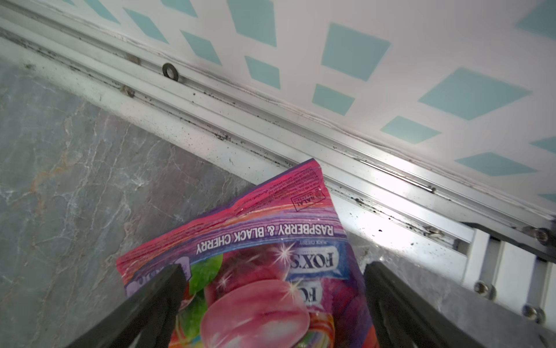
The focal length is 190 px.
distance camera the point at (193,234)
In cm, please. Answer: 11.8
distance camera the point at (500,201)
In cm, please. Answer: 14.7
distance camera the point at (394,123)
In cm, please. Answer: 13.5
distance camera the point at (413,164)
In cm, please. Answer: 16.3
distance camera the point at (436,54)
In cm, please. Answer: 8.3
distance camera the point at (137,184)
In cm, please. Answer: 14.1
